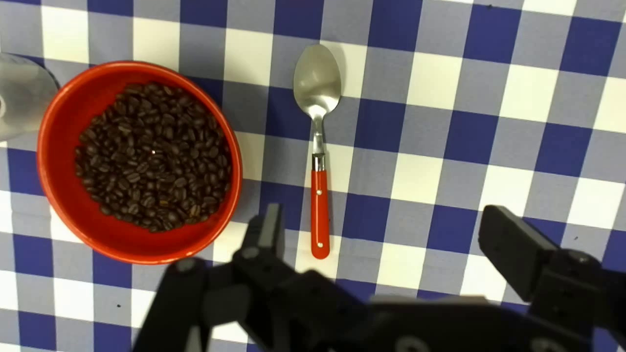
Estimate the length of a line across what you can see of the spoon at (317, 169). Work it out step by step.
Physical size ≈ 18.9 cm
Endpoints: (317, 44), (317, 258)
Apparent size = 258 - 44 = 214 px
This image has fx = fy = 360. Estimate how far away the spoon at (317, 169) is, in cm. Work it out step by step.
Depth = focal length * physical size / apparent size = 360 * 18.9 / 214 = 31.8 cm
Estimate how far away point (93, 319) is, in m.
0.37
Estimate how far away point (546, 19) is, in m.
0.29
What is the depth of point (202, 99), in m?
0.27
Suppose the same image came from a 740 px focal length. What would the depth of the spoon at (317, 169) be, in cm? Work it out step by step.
Depth = focal length * physical size / apparent size = 740 * 18.9 / 214 = 65.4 cm
